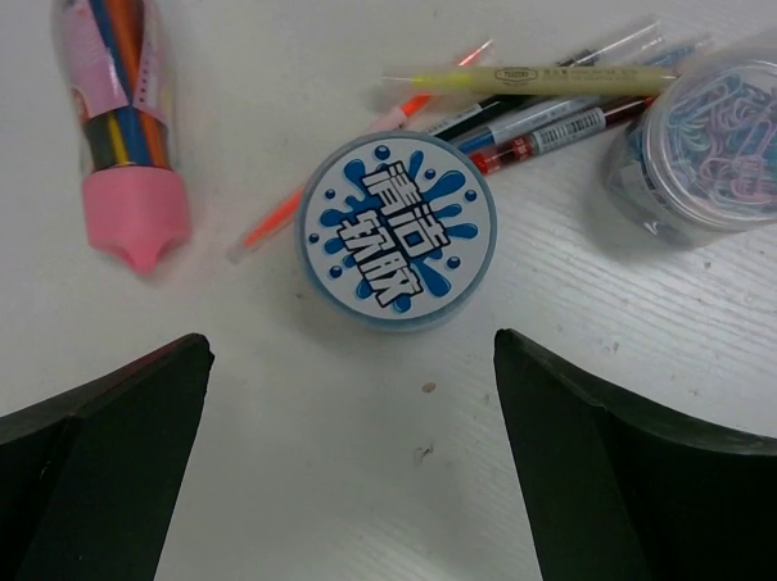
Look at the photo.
**Is the pink cap at (x=136, y=209)'s center x pixel coordinate greater than the yellow pen at (x=433, y=80)'s? Format: JSON**
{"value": "no"}

**If the camera image were mistakenly flipped horizontally, would the pink cap at (x=136, y=209) appear to the left or right of the gripper? Format: JSON**
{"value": "right"}

**In standard pixel coordinates, does the small jar at (x=692, y=167) have a larger x-coordinate than the blue-and-white splash lid at (x=396, y=227)? Format: JSON**
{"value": "yes"}

**For the small jar at (x=692, y=167) to come late in a sideways sweep across the picture, which side should the sweep start on, right or left? Format: JSON**
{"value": "left"}

